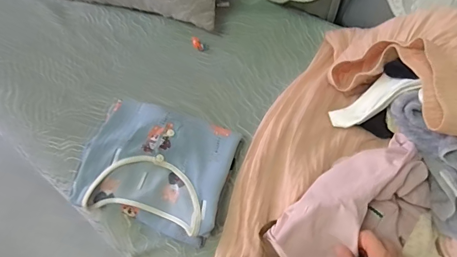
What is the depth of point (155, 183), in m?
0.61
